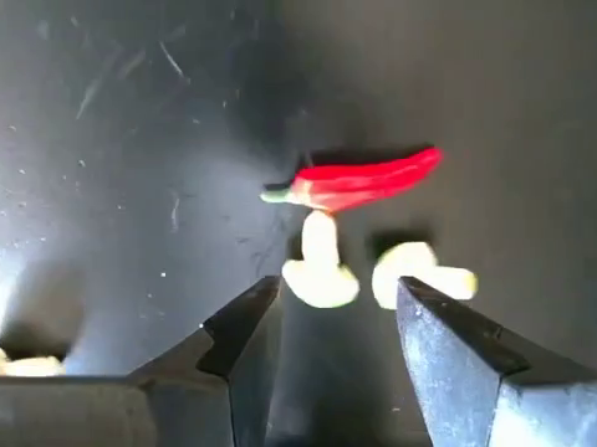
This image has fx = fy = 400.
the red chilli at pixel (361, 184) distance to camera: 5.2 inches
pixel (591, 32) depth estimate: 5.0 inches
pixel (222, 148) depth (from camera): 5.6 inches
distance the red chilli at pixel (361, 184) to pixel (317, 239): 0.9 inches
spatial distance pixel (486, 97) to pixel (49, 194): 6.3 inches
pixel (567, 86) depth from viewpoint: 5.3 inches
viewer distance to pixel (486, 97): 5.3 inches
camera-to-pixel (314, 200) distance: 5.3 inches
